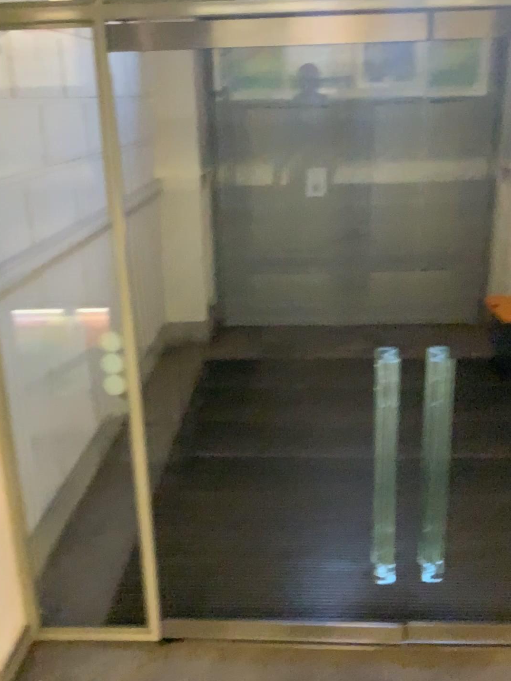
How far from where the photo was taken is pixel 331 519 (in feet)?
16.2

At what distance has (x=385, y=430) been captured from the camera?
3.54 m

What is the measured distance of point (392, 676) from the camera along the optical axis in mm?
3574

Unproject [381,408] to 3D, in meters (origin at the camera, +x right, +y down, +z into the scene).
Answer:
(0.57, 0.31, 3.46)

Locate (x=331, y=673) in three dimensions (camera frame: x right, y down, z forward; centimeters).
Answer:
(36, 159, 361)

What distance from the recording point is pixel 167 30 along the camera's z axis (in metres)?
3.02

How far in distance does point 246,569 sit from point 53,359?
1717 mm

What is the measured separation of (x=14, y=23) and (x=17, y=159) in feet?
3.73

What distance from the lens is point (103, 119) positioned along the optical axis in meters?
3.18

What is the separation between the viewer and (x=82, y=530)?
4.88 meters

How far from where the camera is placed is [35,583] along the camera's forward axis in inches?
168

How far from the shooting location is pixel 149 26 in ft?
9.88

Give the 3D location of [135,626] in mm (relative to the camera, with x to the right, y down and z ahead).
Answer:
(-617, 1473, 3916)

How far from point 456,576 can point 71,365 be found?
2.68m

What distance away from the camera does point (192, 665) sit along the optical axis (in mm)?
3689
